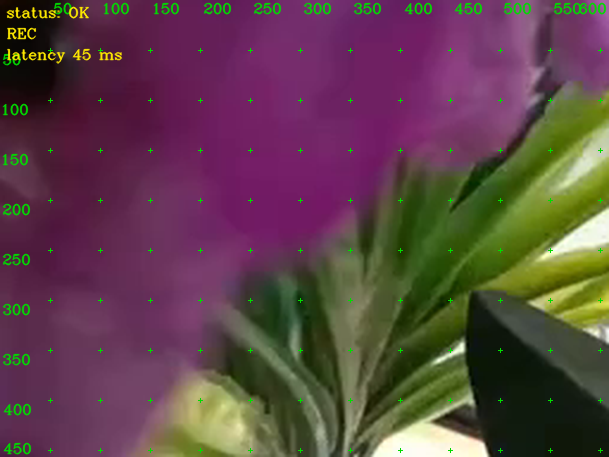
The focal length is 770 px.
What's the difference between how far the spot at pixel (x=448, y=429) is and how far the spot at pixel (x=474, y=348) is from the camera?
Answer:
Depth difference is 0.247m.
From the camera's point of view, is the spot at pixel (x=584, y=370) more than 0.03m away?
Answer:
yes
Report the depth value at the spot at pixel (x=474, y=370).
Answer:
Somewhere near 0.104m.
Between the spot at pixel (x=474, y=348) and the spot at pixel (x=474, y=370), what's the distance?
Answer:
About 0.003m, straight-line.
